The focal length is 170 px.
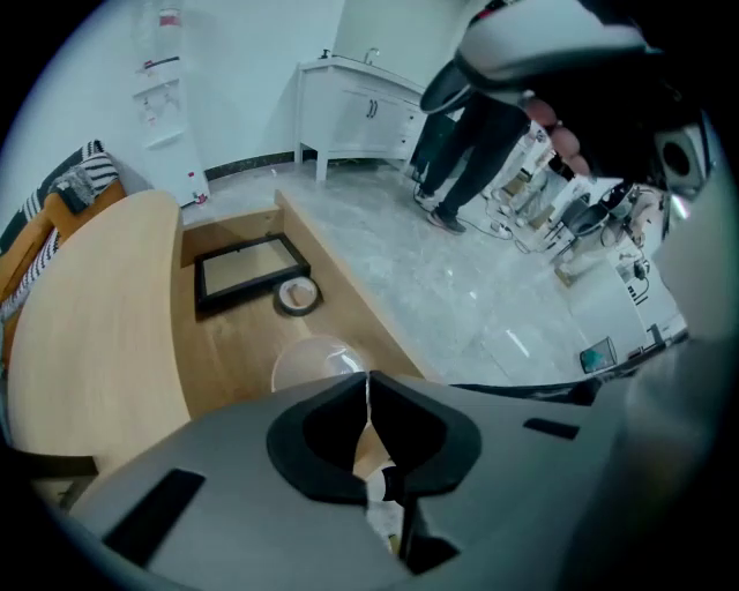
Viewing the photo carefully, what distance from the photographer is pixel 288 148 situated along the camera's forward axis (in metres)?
1.075

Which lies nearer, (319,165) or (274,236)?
(274,236)

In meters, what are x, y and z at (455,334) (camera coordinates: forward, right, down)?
(0.644, 0.347, 0.170)

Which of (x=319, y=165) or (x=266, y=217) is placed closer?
(x=266, y=217)

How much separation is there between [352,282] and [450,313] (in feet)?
2.093

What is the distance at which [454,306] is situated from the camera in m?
0.719

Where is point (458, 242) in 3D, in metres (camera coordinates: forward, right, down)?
(1.013, 0.572, -0.309)

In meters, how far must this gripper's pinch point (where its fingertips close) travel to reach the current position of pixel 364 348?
0.085

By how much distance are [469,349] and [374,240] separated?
639 mm

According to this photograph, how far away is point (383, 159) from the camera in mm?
1636

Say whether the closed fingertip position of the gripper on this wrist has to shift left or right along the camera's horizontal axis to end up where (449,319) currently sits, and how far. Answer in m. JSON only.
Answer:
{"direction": "right", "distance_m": 0.327}

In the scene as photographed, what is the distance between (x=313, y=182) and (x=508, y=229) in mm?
1796

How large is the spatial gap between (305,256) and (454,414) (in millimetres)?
245

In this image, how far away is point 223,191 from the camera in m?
0.825

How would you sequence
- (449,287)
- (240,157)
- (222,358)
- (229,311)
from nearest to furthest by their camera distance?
(222,358), (229,311), (449,287), (240,157)

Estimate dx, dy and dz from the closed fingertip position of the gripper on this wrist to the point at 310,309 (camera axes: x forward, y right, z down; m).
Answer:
(0.117, -0.087, -0.029)

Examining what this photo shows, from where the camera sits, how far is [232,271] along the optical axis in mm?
209

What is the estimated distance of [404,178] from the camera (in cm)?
143.4

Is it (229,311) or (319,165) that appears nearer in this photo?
(229,311)

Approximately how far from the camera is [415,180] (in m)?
1.464

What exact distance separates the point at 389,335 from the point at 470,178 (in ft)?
3.659

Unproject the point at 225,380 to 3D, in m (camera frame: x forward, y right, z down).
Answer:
(0.150, -0.159, 0.099)

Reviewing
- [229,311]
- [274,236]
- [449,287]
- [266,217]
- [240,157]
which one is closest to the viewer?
[229,311]

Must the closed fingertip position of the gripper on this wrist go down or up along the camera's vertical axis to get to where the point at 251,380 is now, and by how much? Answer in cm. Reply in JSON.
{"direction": "down", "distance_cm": 4.6}

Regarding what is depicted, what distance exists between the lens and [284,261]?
0.794 feet

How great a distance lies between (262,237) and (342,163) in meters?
1.493

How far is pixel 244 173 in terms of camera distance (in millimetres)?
977
